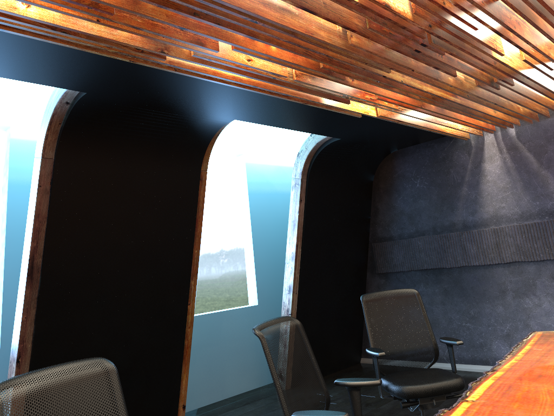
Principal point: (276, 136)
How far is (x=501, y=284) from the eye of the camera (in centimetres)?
596

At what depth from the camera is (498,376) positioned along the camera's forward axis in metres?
2.65

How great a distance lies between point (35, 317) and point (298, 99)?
2.93m

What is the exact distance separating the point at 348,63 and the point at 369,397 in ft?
13.2

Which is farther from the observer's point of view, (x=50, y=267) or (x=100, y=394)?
(x=50, y=267)

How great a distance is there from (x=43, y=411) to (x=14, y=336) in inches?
106

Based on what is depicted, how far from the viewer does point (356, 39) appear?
3242mm

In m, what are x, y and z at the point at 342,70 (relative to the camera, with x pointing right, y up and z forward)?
(0.49, 0.50, 3.59)

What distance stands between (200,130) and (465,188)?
3.75 meters

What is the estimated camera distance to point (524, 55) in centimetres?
379

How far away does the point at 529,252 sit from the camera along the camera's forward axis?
227 inches

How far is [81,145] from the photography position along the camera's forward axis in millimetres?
4272

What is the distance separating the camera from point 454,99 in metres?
4.70

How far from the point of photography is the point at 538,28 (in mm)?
3247

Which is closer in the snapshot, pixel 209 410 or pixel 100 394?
pixel 100 394

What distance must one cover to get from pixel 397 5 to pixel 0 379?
479cm

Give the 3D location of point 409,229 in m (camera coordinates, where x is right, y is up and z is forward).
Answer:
(1.95, -1.36, 6.95)

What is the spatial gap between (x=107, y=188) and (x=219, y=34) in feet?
7.46

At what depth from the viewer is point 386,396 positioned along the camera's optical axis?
375 centimetres

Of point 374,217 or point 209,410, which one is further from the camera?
point 374,217

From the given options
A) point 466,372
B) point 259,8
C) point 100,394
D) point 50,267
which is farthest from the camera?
point 466,372

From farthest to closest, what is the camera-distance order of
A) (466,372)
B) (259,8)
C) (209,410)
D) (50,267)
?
(466,372) > (209,410) > (50,267) > (259,8)

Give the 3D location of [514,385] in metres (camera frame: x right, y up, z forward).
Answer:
(1.22, -1.28, 2.43)
